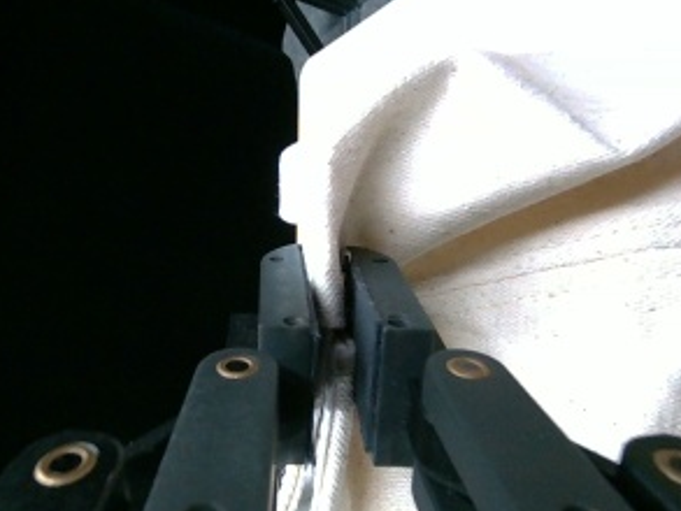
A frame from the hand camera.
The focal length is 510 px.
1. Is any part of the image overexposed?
Yes, the upper right
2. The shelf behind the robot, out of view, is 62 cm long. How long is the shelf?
The shelf is 62 cm long.
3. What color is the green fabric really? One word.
White
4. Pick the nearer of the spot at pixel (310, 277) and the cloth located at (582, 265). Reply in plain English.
In this photo, of the spot at pixel (310, 277) and the cloth located at (582, 265), the one closer to the camera is the spot at pixel (310, 277).
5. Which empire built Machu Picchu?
The Inca Empire
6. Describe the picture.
A dark two-fingered gripper pinches a fold of cream-white fabric, with a black area on the left.
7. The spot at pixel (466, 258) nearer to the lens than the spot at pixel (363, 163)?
no
